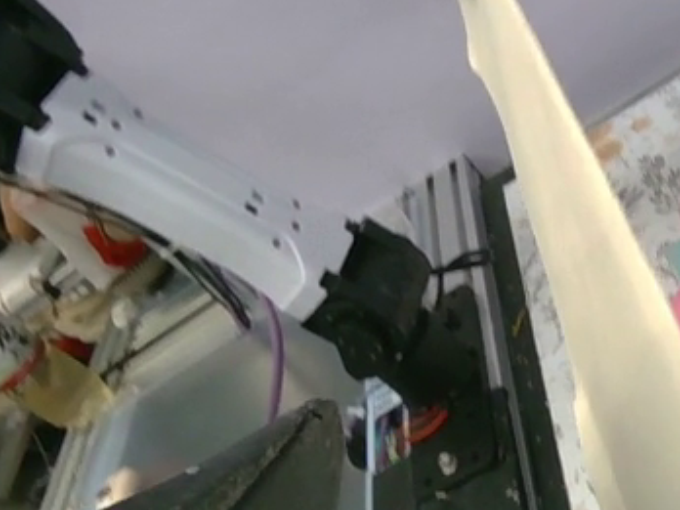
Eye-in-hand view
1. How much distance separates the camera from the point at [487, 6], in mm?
190
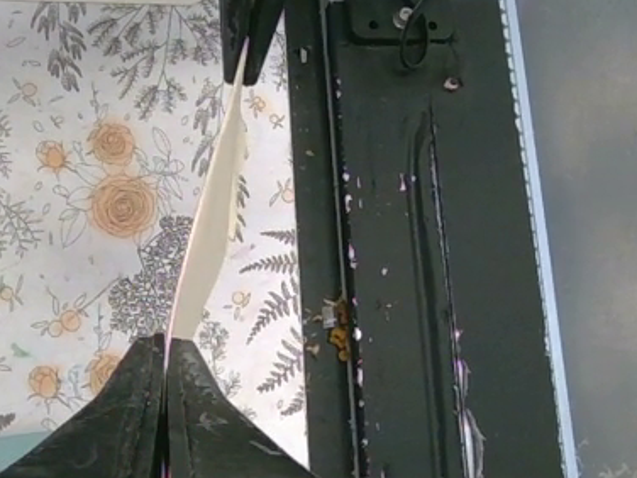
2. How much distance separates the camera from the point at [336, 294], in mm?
472
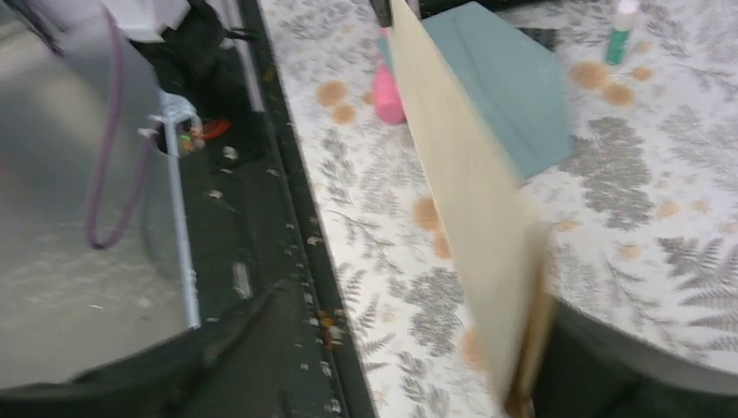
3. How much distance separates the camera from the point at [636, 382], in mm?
66
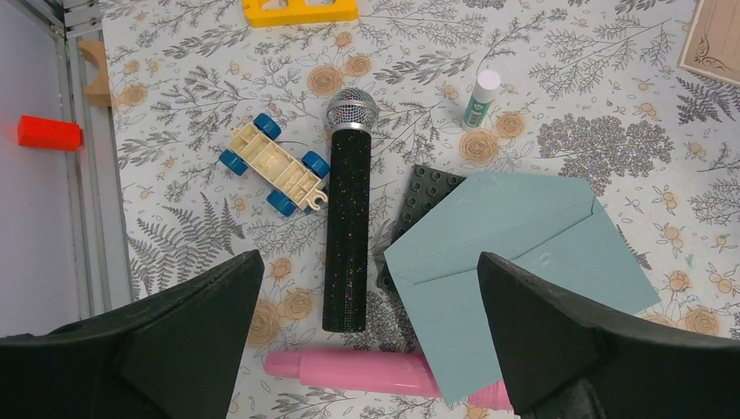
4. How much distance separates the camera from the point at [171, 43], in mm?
442
